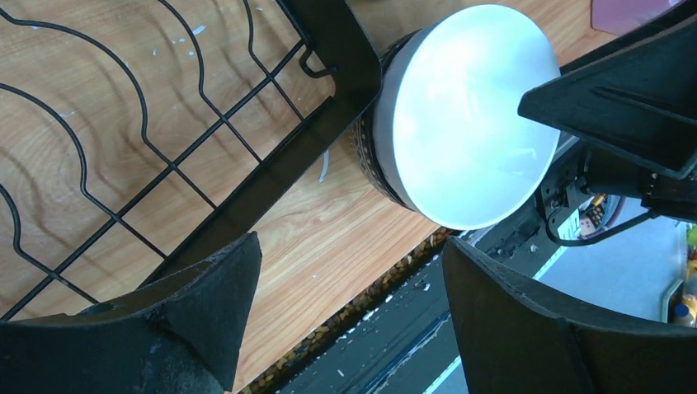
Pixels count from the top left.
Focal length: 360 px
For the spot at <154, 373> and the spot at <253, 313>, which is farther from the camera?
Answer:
the spot at <253, 313>
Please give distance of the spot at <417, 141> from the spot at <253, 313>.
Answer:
~15.9 centimeters
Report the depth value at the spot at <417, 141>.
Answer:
~17.8 centimeters
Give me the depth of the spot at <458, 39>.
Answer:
~17.3 centimeters
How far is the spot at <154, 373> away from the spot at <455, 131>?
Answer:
~16.6 centimeters
